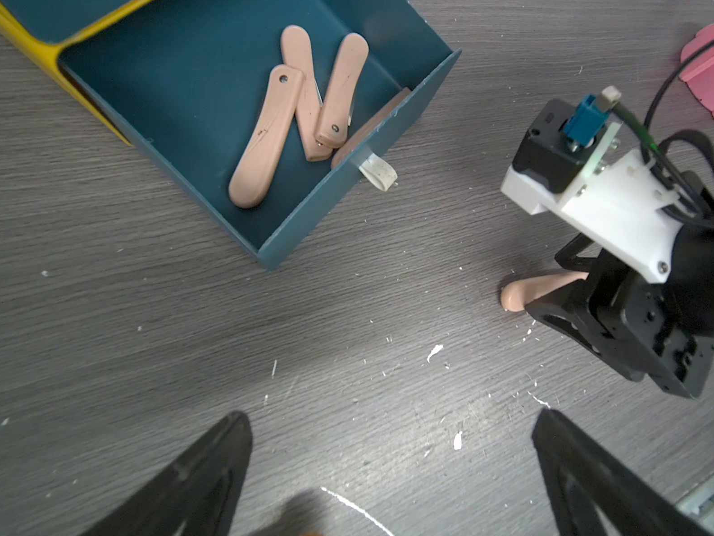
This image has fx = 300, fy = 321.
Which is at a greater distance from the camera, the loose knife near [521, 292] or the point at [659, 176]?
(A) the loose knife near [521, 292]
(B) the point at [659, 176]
(A) the loose knife near [521, 292]
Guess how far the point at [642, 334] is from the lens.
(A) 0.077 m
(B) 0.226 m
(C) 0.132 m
(C) 0.132 m
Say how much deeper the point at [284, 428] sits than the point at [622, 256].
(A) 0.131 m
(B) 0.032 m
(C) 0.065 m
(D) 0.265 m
(C) 0.065 m
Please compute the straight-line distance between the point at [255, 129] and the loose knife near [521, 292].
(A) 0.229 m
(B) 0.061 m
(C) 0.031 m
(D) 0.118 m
(A) 0.229 m
